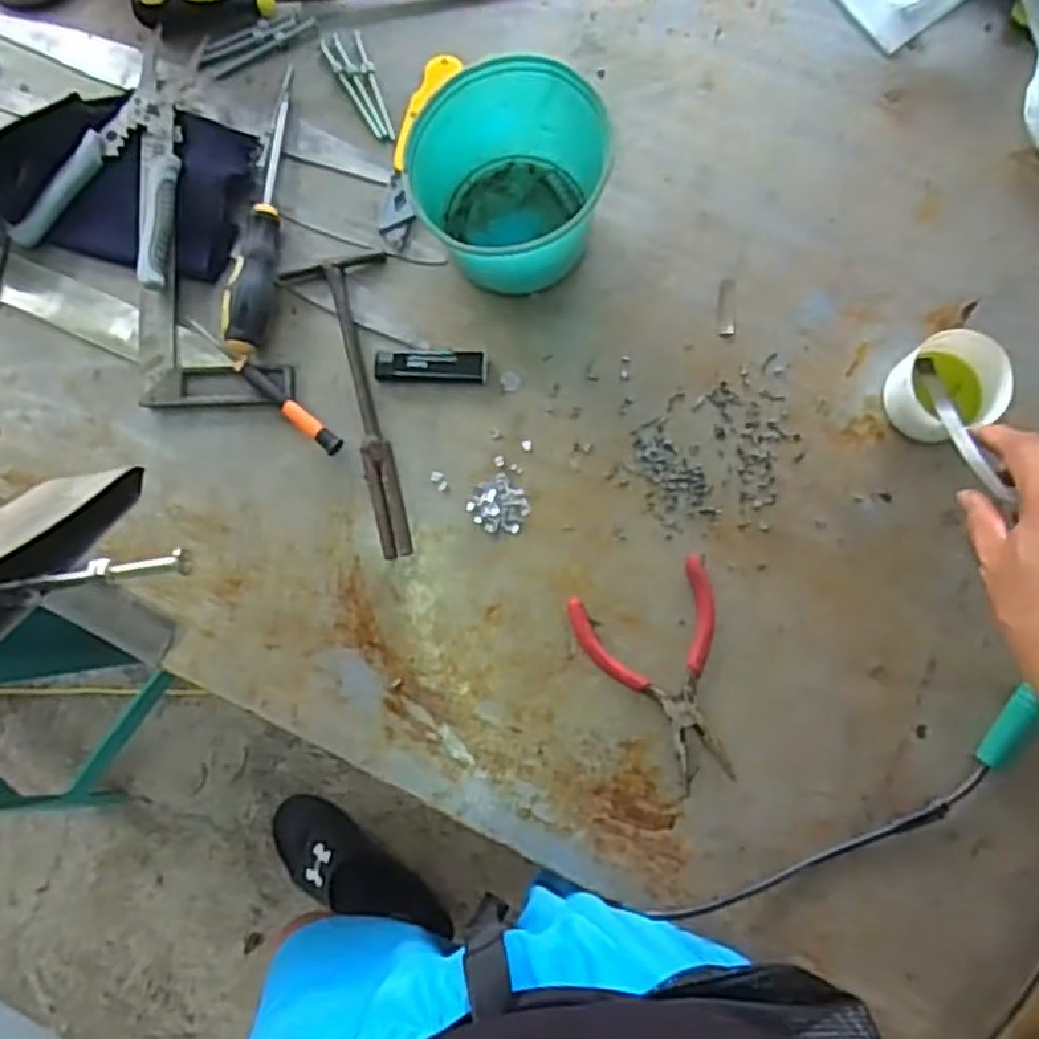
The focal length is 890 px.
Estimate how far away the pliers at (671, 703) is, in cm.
60.8
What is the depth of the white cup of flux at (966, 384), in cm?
60.3
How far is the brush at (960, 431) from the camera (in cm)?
56.9
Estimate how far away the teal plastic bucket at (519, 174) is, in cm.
60.5
